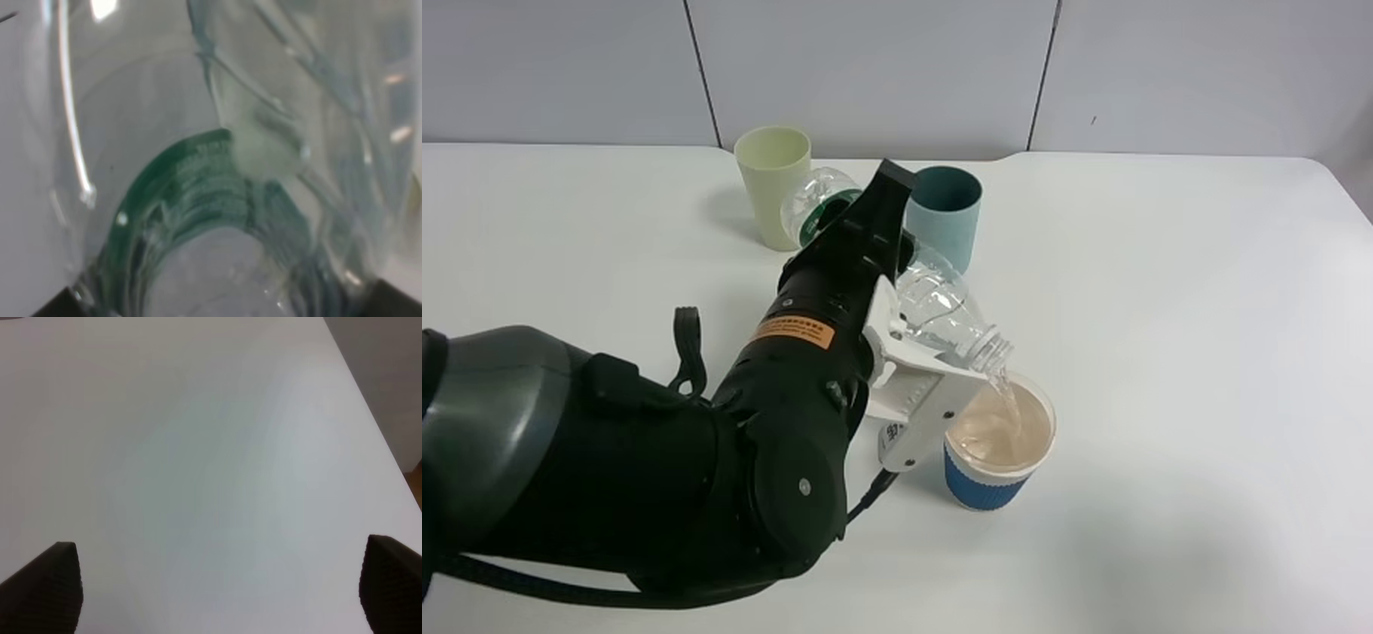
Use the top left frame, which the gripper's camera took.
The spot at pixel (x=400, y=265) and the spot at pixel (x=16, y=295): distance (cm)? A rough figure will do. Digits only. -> 38
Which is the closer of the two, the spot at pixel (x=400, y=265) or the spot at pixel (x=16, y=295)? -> spot at pixel (x=16, y=295)
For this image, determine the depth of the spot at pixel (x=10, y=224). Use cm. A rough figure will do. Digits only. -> 37
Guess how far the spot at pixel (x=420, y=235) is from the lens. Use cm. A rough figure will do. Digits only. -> 37
